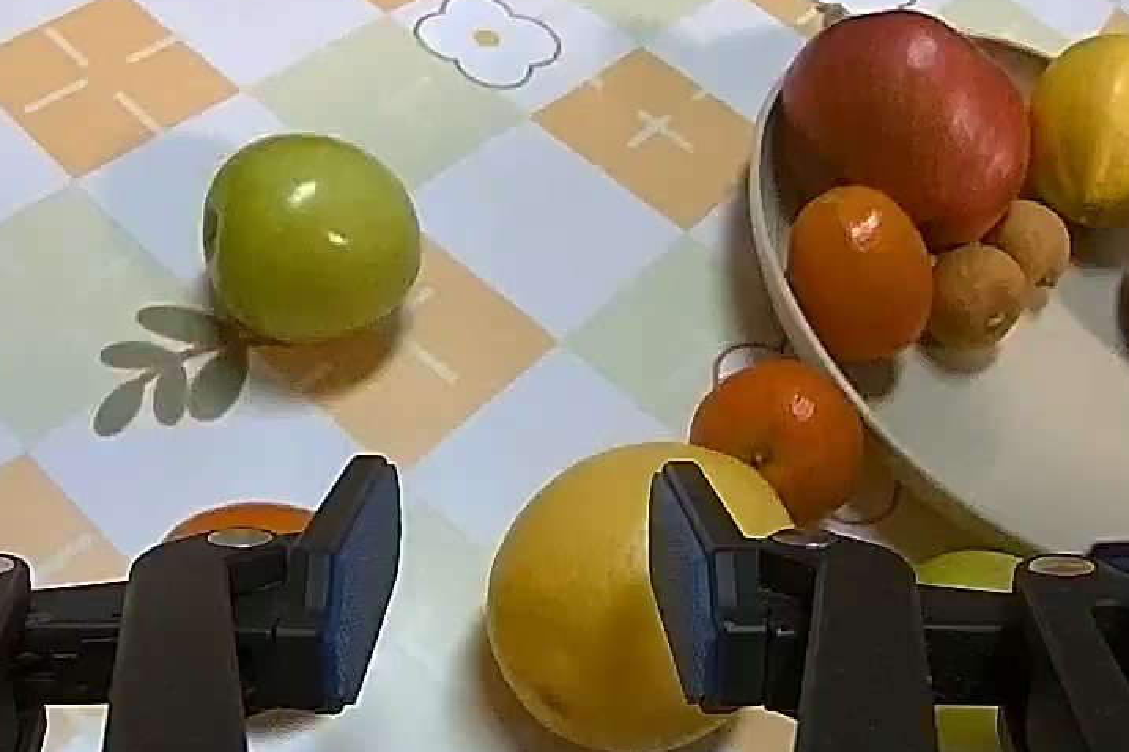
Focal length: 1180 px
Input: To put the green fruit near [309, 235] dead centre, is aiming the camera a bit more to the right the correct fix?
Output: No.
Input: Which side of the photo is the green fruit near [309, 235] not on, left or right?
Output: Right.
